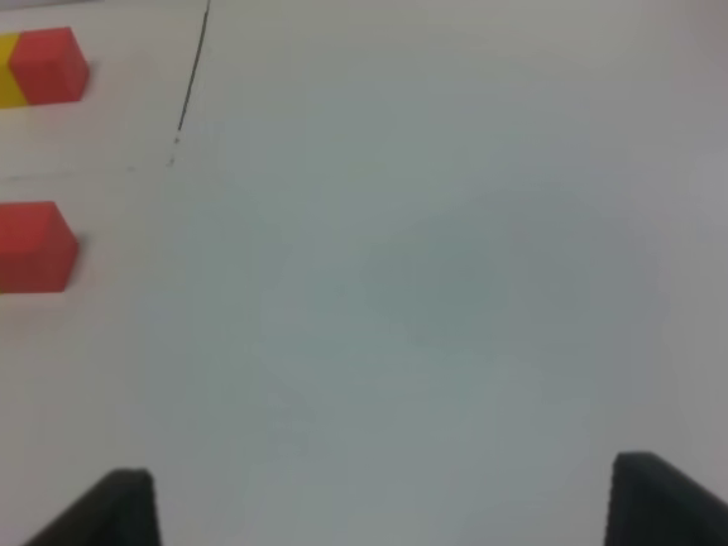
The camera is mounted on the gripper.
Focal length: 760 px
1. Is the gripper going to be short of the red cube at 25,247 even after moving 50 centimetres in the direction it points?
No
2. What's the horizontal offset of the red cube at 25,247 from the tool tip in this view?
18.9 centimetres to the left
